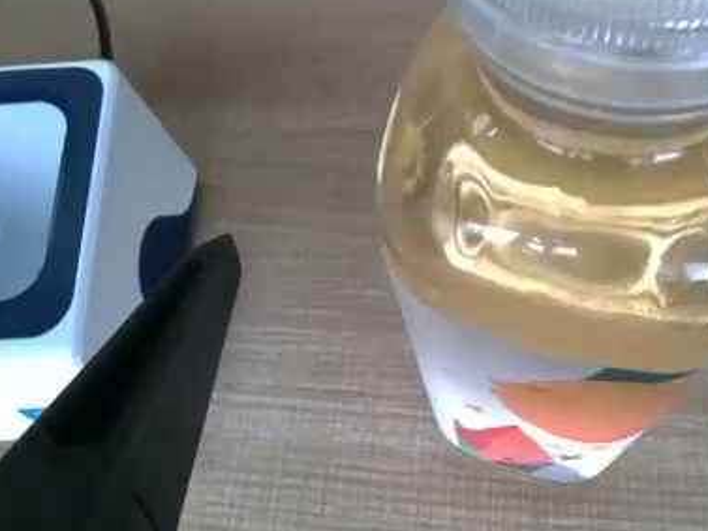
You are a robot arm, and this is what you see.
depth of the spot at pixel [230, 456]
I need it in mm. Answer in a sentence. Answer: In camera coordinates, the spot at pixel [230, 456] has a depth of 212 mm.
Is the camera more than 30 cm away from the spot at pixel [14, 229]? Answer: nope
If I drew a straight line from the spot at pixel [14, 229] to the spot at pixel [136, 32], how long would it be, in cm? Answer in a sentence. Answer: The Euclidean distance from the spot at pixel [14, 229] to the spot at pixel [136, 32] measures 16.3 cm.
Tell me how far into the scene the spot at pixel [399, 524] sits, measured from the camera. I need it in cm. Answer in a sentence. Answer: The spot at pixel [399, 524] sits 19.1 cm from the camera.
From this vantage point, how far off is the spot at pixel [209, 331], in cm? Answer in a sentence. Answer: In camera coordinates, the spot at pixel [209, 331] has a depth of 10.8 cm.
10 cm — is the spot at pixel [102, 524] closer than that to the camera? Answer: yep
